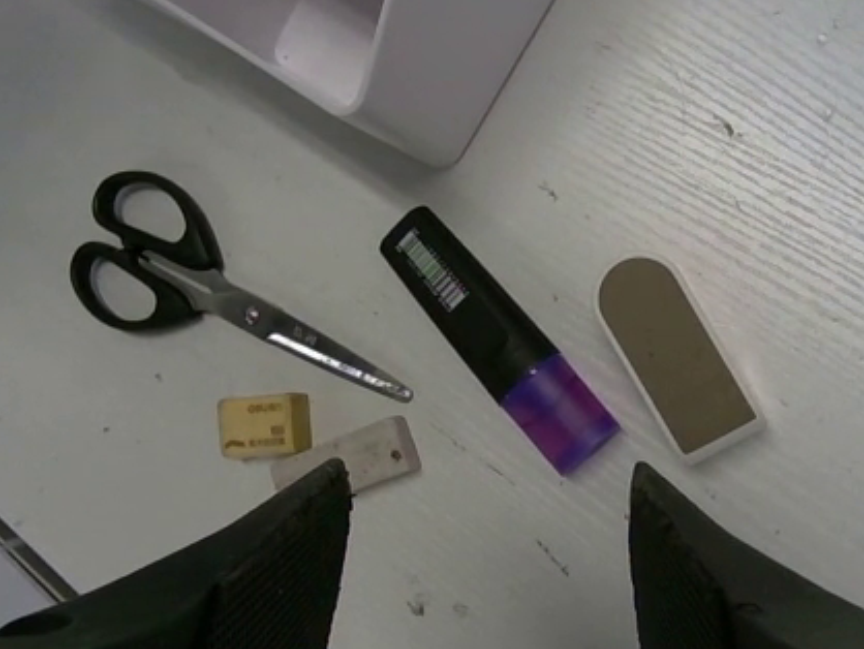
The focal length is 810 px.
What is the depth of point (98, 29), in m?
0.337
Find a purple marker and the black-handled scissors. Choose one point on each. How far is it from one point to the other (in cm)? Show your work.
Purple marker: pixel (497, 340), depth ~ 27.1 cm
Black-handled scissors: pixel (191, 280), depth ~ 32.0 cm
Difference across the image ~ 12.6 cm
Depth difference = 32.0 - 27.1 = 4.9 cm
Distance = sqrt(difference across the image**2 + depth difference**2) = sqrt(12.6**2 + 4.9**2) = 13.5 cm
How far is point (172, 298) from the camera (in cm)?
32.0
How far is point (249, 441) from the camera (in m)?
0.303
